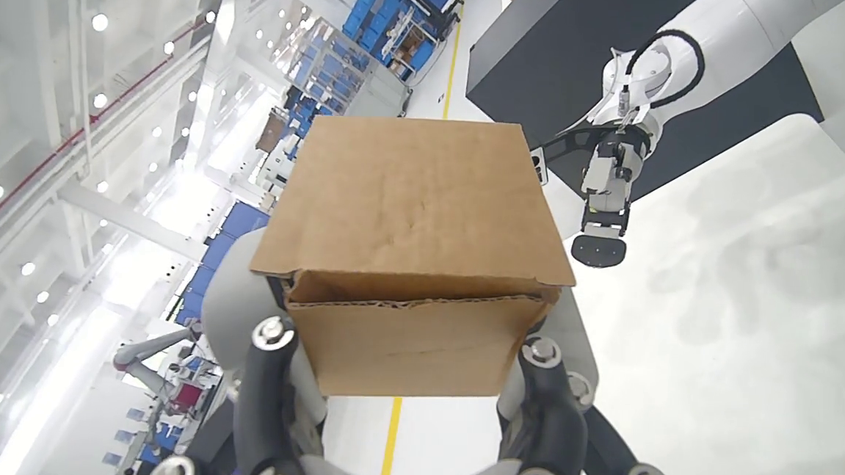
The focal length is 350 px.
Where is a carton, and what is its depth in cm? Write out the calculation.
Location: (410, 224)
Edges: (254, 256), (567, 257)
Span in the image = √((567 - 254)² + (257 - 256)²) = 313 px
Actual span ≈ 8.7 cm
Distance = focal length × actual span / span in the image = 350 × 8.7 / 313 = 9.7 cm
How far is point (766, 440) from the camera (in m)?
0.381
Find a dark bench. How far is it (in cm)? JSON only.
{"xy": [611, 15], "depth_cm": 88.7}
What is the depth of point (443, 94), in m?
4.582
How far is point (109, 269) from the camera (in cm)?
664.5
